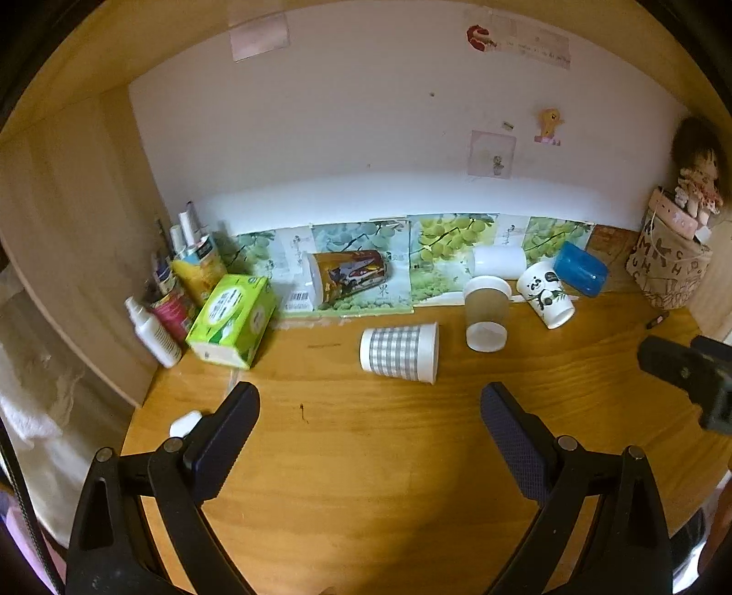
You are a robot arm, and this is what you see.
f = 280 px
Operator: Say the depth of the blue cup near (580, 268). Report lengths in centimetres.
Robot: Roughly 38.6 centimetres.
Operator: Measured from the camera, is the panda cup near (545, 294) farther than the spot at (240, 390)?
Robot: Yep.
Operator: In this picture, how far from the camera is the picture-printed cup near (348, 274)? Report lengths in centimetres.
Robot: 40.2 centimetres, roughly.
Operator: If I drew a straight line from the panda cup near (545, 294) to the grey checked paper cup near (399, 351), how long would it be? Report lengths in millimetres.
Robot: Looks like 234 millimetres.
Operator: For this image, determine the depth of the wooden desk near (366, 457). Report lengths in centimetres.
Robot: 26.9 centimetres from the camera.
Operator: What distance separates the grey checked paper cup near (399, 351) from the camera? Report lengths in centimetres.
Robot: The camera is 29.6 centimetres from the grey checked paper cup near (399, 351).
